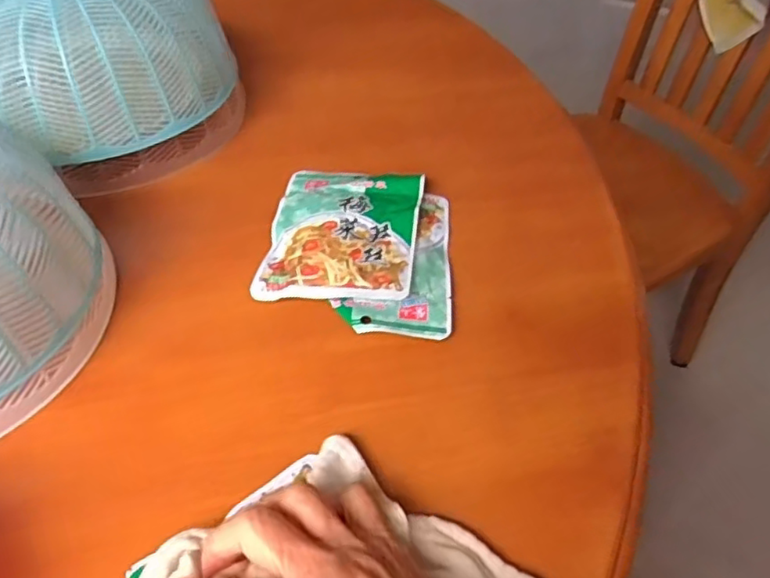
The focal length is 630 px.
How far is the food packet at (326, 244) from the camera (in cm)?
47.4
